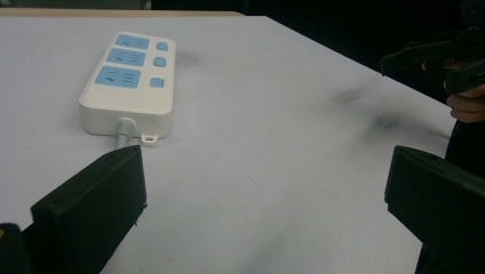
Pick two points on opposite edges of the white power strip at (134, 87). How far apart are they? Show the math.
Actual size ≈ 6.9 cm
Edge pixels: (89, 80), (171, 94)
Apparent size = sqrt((171 - 89)^2 + (94 - 80)^2) = 83 px
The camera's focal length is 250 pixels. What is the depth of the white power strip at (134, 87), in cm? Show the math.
Distance = focal length * actual size / apparent size = 250 * 6.9 / 83 = 20.8 cm
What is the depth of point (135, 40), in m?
0.288
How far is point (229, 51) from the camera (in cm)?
41.5
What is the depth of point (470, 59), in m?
0.274
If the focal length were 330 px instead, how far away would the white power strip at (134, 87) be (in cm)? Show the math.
Distance = focal length * actual size / apparent size = 330 * 6.9 / 83 = 27.4 cm
